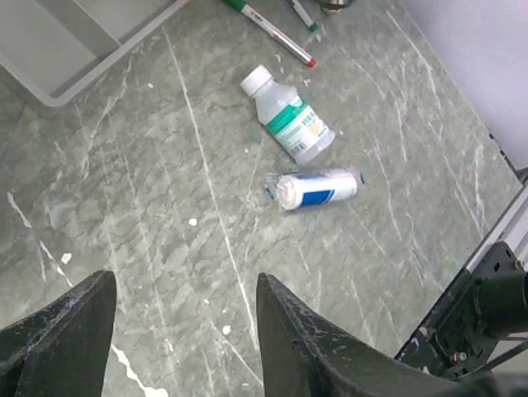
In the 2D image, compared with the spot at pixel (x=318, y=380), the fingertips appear higher.
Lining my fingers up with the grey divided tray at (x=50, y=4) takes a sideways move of 135 millimeters left.
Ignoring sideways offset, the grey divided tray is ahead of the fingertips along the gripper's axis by 315 millimeters.
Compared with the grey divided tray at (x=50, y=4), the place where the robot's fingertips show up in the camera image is lower.
